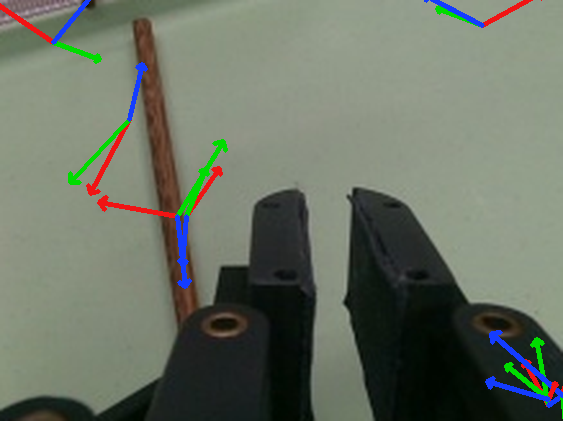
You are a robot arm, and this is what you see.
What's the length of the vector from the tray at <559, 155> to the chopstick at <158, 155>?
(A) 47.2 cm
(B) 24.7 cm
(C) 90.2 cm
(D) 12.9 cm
(D)
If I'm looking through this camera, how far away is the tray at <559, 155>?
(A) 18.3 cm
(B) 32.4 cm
(A)
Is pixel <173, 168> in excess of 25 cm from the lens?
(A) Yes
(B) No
(B)
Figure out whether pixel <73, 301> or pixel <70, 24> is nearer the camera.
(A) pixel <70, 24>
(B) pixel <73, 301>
(B)
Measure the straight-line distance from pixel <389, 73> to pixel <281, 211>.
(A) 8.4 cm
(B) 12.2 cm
(B)
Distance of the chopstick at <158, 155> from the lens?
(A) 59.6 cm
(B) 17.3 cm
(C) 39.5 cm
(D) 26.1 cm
(B)
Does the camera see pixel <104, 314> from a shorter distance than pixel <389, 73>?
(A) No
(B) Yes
(B)
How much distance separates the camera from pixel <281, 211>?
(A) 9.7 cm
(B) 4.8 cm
(A)
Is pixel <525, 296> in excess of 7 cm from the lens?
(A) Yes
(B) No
(A)
